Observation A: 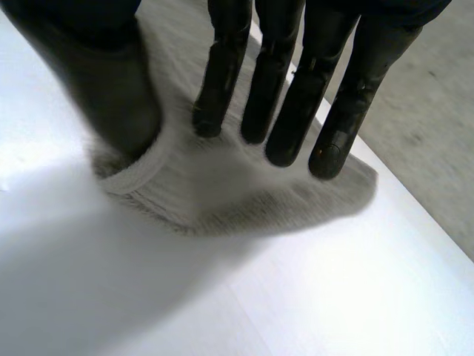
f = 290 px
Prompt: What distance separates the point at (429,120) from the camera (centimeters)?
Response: From the viewpoint of this photo, the point at (429,120) is 54.3 cm away.

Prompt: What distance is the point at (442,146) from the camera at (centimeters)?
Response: Looking through the camera, the point at (442,146) is about 53.6 cm away.

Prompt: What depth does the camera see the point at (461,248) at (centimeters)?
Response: The camera sees the point at (461,248) at a depth of 53.9 cm.

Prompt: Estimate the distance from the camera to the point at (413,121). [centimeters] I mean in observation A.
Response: The range from the camera to the point at (413,121) is 55.8 cm.

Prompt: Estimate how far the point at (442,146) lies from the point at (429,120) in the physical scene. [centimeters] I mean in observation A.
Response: The segment joining the point at (429,120) and the point at (442,146) has a length of 5.4 cm.

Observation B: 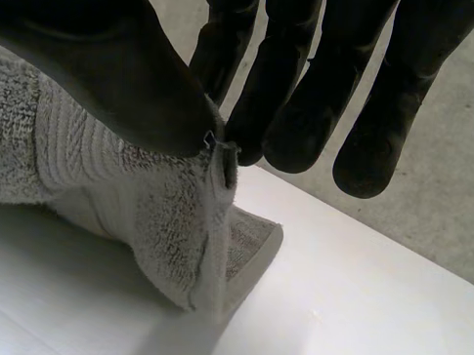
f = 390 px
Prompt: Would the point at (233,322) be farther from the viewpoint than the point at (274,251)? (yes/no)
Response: no

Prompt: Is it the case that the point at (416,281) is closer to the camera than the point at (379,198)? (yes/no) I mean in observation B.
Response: yes

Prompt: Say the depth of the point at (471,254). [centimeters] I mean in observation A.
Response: The camera sees the point at (471,254) at a depth of 53.1 cm.

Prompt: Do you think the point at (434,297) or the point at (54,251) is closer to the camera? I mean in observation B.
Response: Of the two, the point at (434,297) and the point at (54,251), the one nearest the camera is the point at (54,251).

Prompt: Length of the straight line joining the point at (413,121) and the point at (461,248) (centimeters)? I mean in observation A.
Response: The Euclidean distance from the point at (413,121) to the point at (461,248) measures 25.4 cm.

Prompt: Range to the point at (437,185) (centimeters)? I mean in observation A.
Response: The depth of the point at (437,185) is 54.8 cm.

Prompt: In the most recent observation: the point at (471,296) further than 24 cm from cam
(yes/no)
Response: yes

